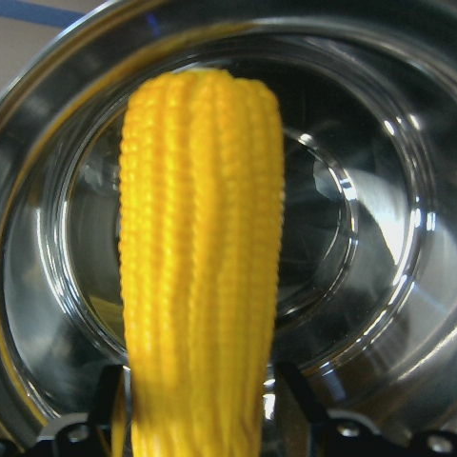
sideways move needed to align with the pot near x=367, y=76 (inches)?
Maybe 3.1 in right.
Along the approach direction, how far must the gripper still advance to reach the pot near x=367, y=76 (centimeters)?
About 4.7 cm, forward only.
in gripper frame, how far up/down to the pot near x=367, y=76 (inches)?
Shift 4.8 in up.
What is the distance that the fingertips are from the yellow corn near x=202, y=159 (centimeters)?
I estimate 8.4 cm.
